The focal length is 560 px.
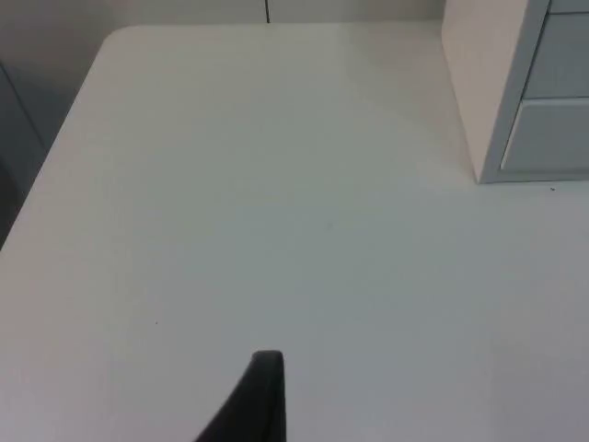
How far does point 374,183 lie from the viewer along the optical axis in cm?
55.5

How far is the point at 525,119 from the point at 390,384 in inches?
9.86

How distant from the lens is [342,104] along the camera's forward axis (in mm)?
638

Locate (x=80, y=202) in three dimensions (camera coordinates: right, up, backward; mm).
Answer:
(-212, 28, -555)

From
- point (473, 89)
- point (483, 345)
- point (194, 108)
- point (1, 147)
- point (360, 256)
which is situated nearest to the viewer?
point (483, 345)

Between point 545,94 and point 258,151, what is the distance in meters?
0.276

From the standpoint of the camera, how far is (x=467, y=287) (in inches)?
18.55

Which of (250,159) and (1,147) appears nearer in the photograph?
(250,159)

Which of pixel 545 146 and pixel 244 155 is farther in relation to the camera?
pixel 244 155

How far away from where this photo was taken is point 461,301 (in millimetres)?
463

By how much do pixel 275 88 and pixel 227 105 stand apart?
0.199 feet

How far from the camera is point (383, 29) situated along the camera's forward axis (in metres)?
0.731

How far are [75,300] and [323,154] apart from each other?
10.88 inches

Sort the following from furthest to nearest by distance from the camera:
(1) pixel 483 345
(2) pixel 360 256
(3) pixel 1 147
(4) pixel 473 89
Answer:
(3) pixel 1 147, (4) pixel 473 89, (2) pixel 360 256, (1) pixel 483 345

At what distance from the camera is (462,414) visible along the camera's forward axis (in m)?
0.402

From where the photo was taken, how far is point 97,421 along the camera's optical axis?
410 millimetres

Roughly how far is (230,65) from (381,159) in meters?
0.245

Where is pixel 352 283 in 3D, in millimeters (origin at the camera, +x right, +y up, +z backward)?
(46, -44, -479)

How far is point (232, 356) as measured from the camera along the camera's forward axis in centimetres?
43.8

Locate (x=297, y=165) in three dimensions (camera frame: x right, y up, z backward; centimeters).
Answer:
(0.0, 6.7, -57.6)

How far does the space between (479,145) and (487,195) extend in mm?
48

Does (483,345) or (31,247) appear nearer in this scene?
(483,345)

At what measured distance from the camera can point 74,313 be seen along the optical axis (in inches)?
18.55
